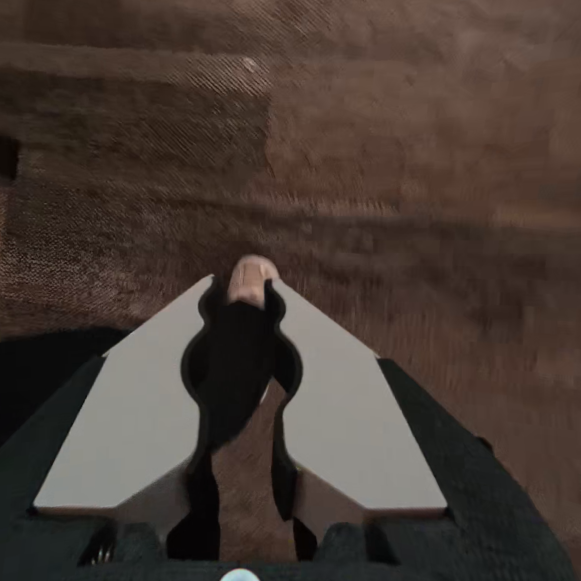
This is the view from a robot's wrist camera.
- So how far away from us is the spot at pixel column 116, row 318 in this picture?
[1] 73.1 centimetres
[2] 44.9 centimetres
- [1]
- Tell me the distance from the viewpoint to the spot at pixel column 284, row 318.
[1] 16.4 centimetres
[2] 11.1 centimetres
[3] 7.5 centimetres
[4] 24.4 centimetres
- [2]
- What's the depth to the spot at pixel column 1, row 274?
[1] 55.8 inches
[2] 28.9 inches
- [2]
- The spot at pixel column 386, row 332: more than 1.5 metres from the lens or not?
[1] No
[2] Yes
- [1]
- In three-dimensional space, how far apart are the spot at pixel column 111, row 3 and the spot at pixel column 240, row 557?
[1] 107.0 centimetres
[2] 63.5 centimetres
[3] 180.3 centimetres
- [1]
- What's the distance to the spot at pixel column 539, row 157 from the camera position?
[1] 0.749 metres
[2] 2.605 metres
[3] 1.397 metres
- [1]
